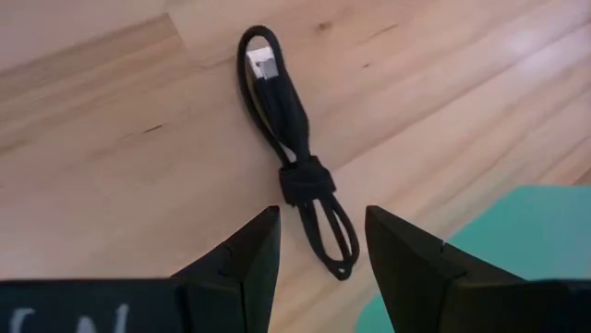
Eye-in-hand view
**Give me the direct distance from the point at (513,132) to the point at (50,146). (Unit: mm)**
265

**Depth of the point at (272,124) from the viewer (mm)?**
126

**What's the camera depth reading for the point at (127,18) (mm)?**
112

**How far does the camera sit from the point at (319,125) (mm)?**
148

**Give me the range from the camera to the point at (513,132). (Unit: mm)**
211

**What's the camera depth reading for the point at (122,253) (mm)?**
118

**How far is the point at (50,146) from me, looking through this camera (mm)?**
106

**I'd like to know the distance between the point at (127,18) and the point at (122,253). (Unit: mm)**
91

